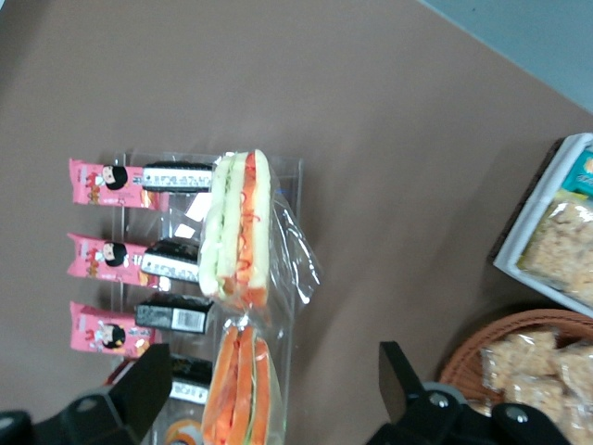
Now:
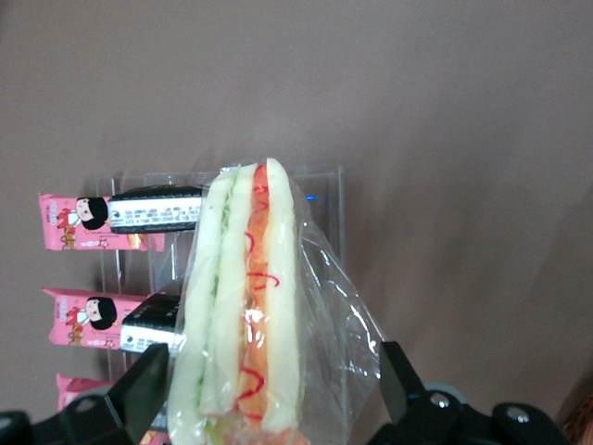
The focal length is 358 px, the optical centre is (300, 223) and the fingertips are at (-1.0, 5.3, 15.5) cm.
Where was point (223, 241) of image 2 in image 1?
[227, 196]
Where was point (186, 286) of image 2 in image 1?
[206, 219]
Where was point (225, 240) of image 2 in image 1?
[228, 196]
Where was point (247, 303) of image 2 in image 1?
[241, 229]
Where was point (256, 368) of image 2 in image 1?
[246, 258]
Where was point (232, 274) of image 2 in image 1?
[232, 214]
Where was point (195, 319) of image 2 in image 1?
[211, 235]
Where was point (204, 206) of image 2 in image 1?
[214, 175]
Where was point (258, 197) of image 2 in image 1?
[249, 173]
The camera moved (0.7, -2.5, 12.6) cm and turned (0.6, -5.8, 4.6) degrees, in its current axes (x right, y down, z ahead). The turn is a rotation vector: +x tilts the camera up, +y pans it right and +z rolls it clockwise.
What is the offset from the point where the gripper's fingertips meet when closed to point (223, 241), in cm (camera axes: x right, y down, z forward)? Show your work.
In image 1: (227, 196)
Lens distortion: small
Without the rotation = (227, 196) rotated by (-0.6, 5.8, -4.6) degrees = (262, 205)
Parallax in x = 262 - 223 = 39 px
Pixels from centre = 262 - 300 = -38 px
Depth = (focal length · move right - pixels from centre · move ahead) / parallax = (358 · 0.7 - (-38) · 12.6) / 39 = (250.6 - (-478.8)) / 39 = 729.4 / 39 = 18.7 cm
Right of the camera = (x - centre x) · depth / focal length = (223 - 300) · 18.7 / 358 = -4.0 cm
Down from the camera = (y - centre y) · depth / focal length = (241 - 223) · 18.7 / 358 = 0.9 cm
Offset = (right, down, depth) - fingertips = (-4.0, 0.9, 18.7) - (-1.0, 5.3, 15.5) = (-3.0, -4.4, 3.2) cm
Between the fingers? no
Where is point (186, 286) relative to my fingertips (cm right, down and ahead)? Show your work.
In image 1: (206, 219)
Lens distortion: small
Without the rotation = (206, 219) rotated by (-0.6, 5.8, -4.6) degrees = (244, 229)
Parallax in x = 244 - 186 = 58 px
Pixels from centre = 244 - 300 = -56 px
Depth = (focal length · move right - pixels from centre · move ahead) / parallax = (358 · 0.7 - (-56) · 12.6) / 58 = (250.6 - (-705.6)) / 58 = 956.2 / 58 = 16.5 cm
Right of the camera = (x - centre x) · depth / focal length = (186 - 300) · 16.5 / 358 = -5.3 cm
Down from the camera = (y - centre y) · depth / focal length = (286 - 223) · 16.5 / 358 = 2.9 cm
Offset = (right, down, depth) - fingertips = (-5.3, 2.9, 16.5) - (-1.0, 5.3, 15.5) = (-4.3, -2.4, 1.0) cm
Between the fingers? no
